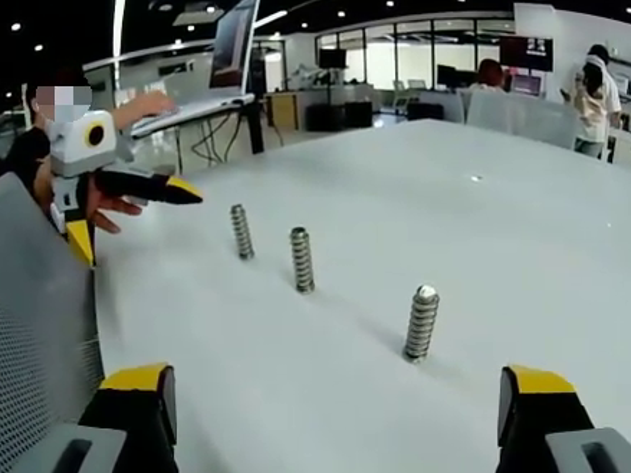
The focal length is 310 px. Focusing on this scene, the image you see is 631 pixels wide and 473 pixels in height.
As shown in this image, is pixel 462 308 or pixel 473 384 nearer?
pixel 473 384

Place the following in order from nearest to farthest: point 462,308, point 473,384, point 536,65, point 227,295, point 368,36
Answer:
point 473,384 → point 462,308 → point 227,295 → point 536,65 → point 368,36

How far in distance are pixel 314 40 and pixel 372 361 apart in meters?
6.482

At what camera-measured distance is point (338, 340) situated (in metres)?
0.212

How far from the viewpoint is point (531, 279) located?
240 mm

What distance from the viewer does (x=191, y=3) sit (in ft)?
12.040

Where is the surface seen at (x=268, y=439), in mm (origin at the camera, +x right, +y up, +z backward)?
(-28, -116, -145)

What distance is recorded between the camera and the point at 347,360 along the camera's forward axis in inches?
7.68

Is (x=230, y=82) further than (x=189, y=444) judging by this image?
Yes

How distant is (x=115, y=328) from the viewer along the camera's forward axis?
22.8 centimetres

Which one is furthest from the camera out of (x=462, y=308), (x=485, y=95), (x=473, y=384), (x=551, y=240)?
(x=485, y=95)

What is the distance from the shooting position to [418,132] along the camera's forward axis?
35.03 inches

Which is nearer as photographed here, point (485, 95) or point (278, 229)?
point (278, 229)

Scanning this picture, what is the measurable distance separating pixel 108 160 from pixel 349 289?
0.297 meters

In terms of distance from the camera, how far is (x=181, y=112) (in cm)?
54.9

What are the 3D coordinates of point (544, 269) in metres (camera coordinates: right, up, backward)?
(0.235, -0.034, -0.249)

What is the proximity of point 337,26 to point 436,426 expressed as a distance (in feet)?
21.656

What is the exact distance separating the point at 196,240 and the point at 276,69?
19.576ft

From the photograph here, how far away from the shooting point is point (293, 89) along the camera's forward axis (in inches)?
201.45

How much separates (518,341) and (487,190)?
0.331m

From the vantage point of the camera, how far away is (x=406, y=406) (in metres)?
0.157

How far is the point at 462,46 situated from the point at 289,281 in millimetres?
6213

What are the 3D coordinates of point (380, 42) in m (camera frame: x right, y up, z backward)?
(1.250, 3.881, -5.110)
